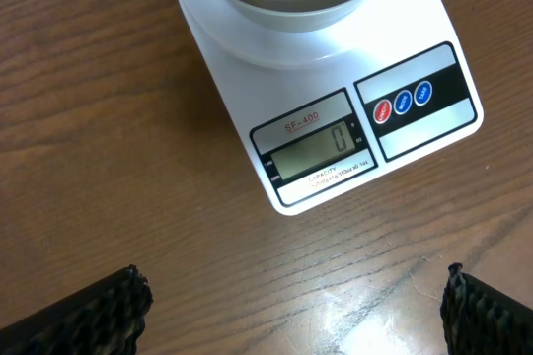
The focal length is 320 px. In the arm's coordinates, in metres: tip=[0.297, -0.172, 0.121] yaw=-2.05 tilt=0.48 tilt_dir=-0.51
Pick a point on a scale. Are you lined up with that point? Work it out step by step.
Scale: at (414, 138)
Spot straight below the gripper: (294, 229)
Offset right in the image ≈ 0.077 m
Offset up in the image ≈ 0.062 m
Image right, in the arm's axes = (cos(yaw), sin(yaw)) = (cos(-2.05), sin(-2.05)) = (-0.461, -0.887)
Image up, in the arm's axes = (-sin(yaw), cos(yaw)) = (0.887, -0.461)
Move = offset right × image right + offset up × image up = 0.077 × (-0.461, -0.887) + 0.062 × (0.887, -0.461) = (0.019, -0.097) m
Target = tip + move = (0.297, -0.172) + (0.019, -0.097) = (0.316, -0.269) m
Distance to move = √(0.019² + (-0.097)²) = 0.099 m
Lined up (within 0.02 m)? 0.099 ≥ 0.02, so no
